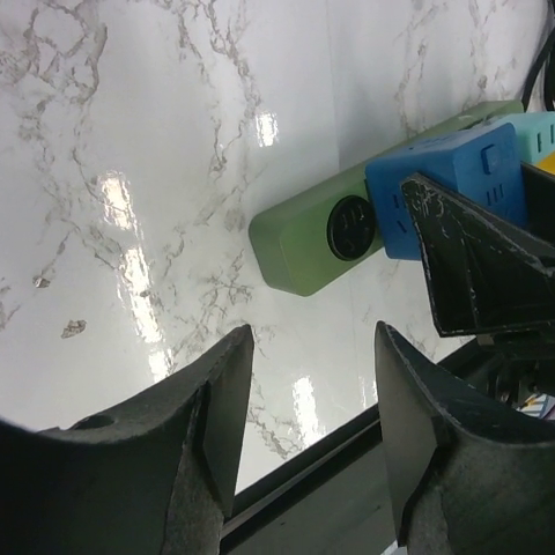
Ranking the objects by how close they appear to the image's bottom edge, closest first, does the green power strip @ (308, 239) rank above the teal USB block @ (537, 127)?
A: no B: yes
B: yes
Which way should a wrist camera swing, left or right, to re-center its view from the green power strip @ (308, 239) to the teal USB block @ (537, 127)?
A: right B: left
A: right
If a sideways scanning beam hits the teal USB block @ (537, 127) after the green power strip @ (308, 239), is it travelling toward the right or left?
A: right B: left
A: right
